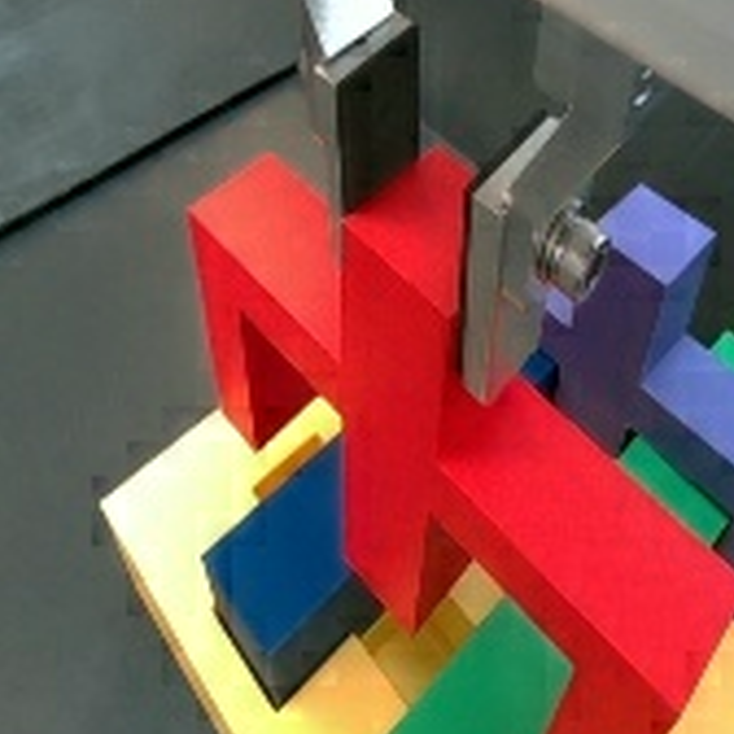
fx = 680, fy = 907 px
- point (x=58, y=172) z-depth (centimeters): 45.2
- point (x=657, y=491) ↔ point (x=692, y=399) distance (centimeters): 2.6
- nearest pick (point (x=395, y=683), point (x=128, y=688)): point (x=395, y=683)
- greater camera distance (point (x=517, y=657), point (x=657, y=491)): point (x=657, y=491)
